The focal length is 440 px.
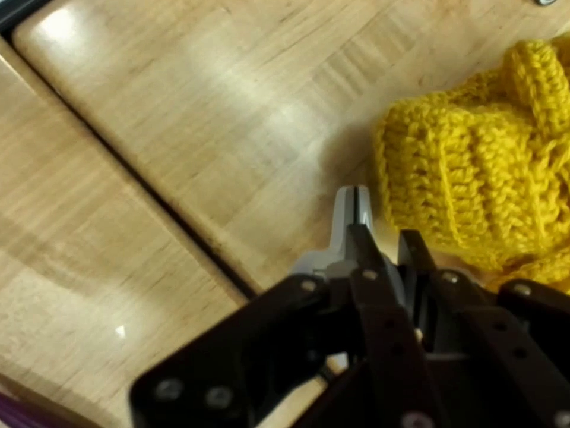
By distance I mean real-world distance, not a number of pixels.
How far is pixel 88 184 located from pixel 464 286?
166mm

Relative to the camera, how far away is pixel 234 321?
10.5cm

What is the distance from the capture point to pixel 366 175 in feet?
0.750

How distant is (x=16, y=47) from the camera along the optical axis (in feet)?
0.668

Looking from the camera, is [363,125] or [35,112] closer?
[35,112]

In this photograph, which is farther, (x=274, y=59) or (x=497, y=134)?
(x=274, y=59)

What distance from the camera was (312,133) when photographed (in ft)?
0.734

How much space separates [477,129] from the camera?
0.161 m

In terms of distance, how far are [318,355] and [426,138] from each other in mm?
90

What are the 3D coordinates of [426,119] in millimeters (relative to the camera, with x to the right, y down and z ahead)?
(54, -36, 164)

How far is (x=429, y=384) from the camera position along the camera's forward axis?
2.97 inches

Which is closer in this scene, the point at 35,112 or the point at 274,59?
the point at 35,112

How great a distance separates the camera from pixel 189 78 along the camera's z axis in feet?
0.700

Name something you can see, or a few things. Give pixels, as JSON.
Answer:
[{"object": "clip", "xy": [340, 222]}]

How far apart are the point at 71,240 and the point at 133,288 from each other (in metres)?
0.034

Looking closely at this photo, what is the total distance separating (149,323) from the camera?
0.679 feet

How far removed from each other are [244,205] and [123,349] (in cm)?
8.6

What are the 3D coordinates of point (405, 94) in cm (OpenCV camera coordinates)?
(6.5, -6.5, 23.3)
